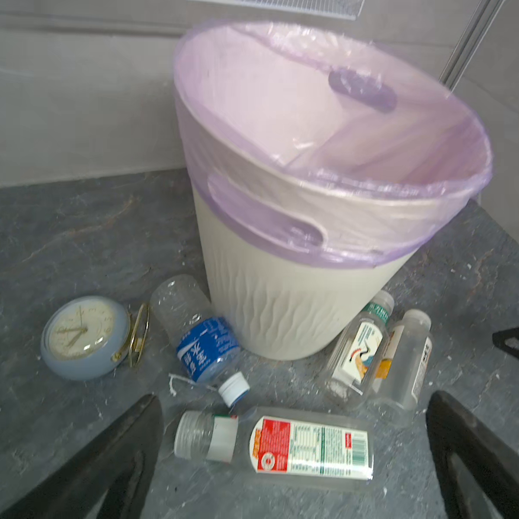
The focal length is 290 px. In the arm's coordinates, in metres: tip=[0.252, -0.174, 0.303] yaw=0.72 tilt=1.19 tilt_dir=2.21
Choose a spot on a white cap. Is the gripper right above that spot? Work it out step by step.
White cap: at (234, 388)
Spot straight below the gripper: (243, 488)
Gap right in the picture ≈ -0.021 m
Gap up in the picture ≈ 0.079 m
Picture right, in the arm's axes = (cos(yaw), sin(yaw)) = (cos(0.72), sin(0.72)) = (0.752, 0.659)
Picture up, in the arm's axes = (-sin(yaw), cos(yaw)) = (-0.659, 0.752)
Move = gap right · picture right + gap up · picture up = -0.021 · (0.752, 0.659) + 0.079 · (-0.659, 0.752) = (-0.068, 0.046) m
Target = tip + move = (0.252, -0.174) + (-0.068, 0.046) = (0.184, -0.128) m
Distance to move = √((-0.068)² + 0.046²) = 0.082 m
Lined up (within 0.02 m)? 0.082 ≥ 0.02, so no
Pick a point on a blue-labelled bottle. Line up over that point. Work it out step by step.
Blue-labelled bottle: at (200, 332)
Spot straight below the gripper: (243, 488)
Gap right in the picture ≈ -0.067 m
Gap up in the picture ≈ 0.130 m
Picture right, in the arm's axes = (cos(yaw), sin(yaw)) = (cos(0.72), sin(0.72)) = (0.752, 0.659)
Picture up, in the arm's axes = (-sin(yaw), cos(yaw)) = (-0.659, 0.752)
Move = gap right · picture right + gap up · picture up = -0.067 · (0.752, 0.659) + 0.130 · (-0.659, 0.752) = (-0.136, 0.054) m
Target = tip + move = (0.252, -0.174) + (-0.136, 0.054) = (0.116, -0.120) m
Distance to move = √((-0.136)² + 0.054²) = 0.146 m
Lined up before the move (within 0.02 m)? 0.146 ≥ 0.02, so no
